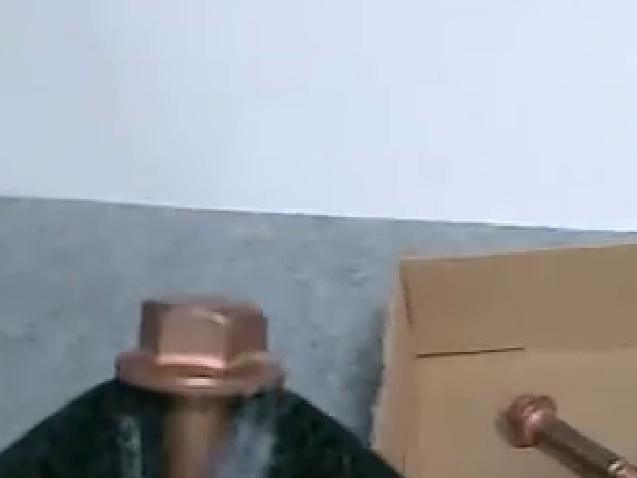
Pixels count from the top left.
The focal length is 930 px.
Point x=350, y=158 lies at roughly 21 inches from the camera.
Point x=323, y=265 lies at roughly 20 inches from the camera.
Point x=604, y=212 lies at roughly 19 inches from the camera.
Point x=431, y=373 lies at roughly 16 inches from the camera.
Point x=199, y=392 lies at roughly 4 inches from the camera.
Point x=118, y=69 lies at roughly 22 inches from the camera.
